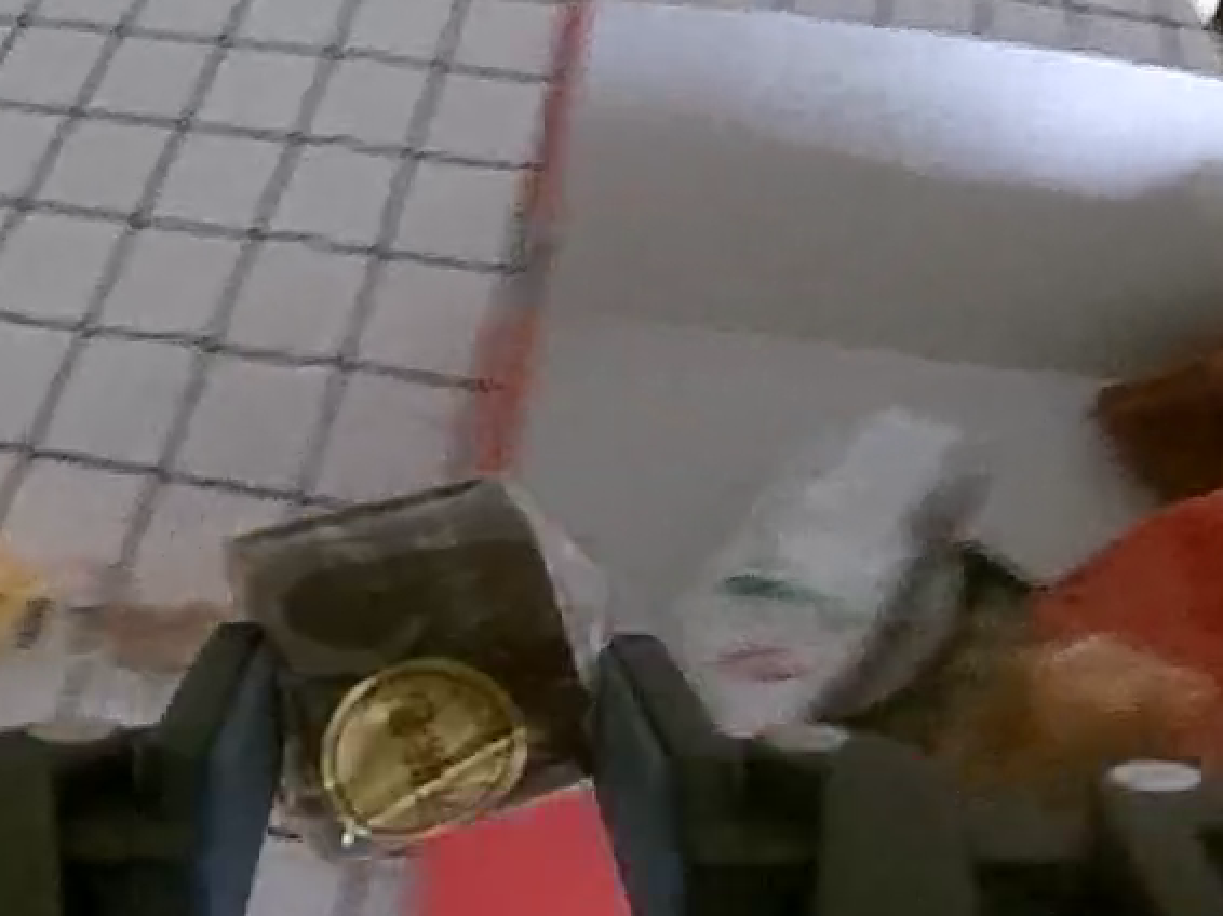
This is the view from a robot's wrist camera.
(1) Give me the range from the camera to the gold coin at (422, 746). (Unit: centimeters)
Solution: About 13.3 centimeters from the camera.
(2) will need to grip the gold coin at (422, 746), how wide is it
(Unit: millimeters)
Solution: Best guess: 17 millimeters.
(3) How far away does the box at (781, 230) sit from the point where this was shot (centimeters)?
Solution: 43.1 centimeters or so.
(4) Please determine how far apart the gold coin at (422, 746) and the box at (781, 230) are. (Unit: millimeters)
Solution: That's roughly 318 millimeters.
